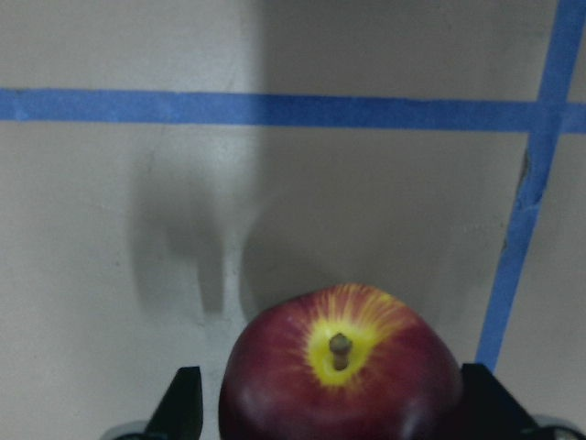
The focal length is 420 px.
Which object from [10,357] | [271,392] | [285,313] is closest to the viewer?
[271,392]

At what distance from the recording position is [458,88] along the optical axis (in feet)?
0.45

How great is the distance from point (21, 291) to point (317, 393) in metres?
0.12

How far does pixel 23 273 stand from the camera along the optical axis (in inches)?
6.19

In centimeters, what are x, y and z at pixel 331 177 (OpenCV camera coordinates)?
(1.3, -1.5, 14.8)

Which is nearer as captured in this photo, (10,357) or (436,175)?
(436,175)

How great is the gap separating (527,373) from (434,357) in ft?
0.28

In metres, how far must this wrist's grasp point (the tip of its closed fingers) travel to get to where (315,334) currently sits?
0.03

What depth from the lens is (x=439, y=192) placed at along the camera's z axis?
152 mm

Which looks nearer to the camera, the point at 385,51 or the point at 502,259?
the point at 385,51

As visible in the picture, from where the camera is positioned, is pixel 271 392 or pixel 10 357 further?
pixel 10 357

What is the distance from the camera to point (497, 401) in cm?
11.9

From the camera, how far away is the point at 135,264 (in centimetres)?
15.8

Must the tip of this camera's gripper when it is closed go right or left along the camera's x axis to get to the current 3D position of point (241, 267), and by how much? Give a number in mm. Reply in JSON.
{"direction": "left", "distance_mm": 33}

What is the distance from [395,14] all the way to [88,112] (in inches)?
3.95

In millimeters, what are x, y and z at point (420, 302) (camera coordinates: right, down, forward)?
(50, 32, 171)

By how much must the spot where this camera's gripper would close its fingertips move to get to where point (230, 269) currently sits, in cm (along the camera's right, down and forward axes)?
(-3.7, -4.0, 0.0)

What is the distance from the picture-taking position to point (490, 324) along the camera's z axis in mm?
177

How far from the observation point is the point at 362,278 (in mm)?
165

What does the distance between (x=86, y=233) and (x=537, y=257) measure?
170 millimetres

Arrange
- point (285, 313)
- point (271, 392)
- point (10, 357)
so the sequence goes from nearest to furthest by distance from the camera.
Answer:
point (271, 392) → point (285, 313) → point (10, 357)

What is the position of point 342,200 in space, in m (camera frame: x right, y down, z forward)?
(0.017, -0.008, 0.152)

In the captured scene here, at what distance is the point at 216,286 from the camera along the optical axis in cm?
16.3

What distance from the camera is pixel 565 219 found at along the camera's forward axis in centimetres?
15.9

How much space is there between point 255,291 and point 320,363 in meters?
0.04

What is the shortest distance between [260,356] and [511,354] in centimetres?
11.6

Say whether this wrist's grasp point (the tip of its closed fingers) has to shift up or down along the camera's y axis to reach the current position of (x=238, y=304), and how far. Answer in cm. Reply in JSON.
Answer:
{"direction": "up", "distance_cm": 2.5}
